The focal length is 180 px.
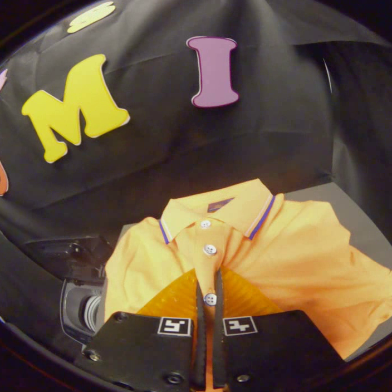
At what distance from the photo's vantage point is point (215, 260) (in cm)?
13.9

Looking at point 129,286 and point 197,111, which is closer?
point 129,286

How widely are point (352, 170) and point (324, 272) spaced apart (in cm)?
51.0

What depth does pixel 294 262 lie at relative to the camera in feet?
0.408

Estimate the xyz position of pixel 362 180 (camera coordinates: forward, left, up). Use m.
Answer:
(0.364, -0.501, 0.057)

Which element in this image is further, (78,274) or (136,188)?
(136,188)

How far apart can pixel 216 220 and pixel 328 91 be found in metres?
0.571

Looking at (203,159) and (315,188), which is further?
(203,159)

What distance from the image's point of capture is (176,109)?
48.0 centimetres

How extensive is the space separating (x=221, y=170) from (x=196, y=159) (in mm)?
110

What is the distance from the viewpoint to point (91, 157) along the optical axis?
0.522m

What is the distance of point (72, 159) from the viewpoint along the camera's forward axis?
0.507 m

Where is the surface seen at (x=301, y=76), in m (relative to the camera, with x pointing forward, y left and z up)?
(0.346, -0.306, 0.422)

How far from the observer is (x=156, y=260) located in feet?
0.614

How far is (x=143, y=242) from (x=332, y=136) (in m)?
0.630

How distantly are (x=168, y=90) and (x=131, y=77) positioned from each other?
4.92 inches

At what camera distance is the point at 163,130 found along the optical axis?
52.1 centimetres

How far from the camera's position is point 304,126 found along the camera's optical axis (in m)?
0.465

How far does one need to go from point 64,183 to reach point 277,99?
828mm

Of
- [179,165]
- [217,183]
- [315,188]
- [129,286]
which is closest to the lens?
[129,286]

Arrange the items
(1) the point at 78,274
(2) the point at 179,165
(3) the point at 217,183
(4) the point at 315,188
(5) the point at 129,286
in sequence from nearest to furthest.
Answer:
(5) the point at 129,286 → (4) the point at 315,188 → (1) the point at 78,274 → (2) the point at 179,165 → (3) the point at 217,183

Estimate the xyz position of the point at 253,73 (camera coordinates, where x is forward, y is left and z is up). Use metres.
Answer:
(0.404, -0.165, 0.436)

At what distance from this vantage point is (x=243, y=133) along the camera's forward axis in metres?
0.564
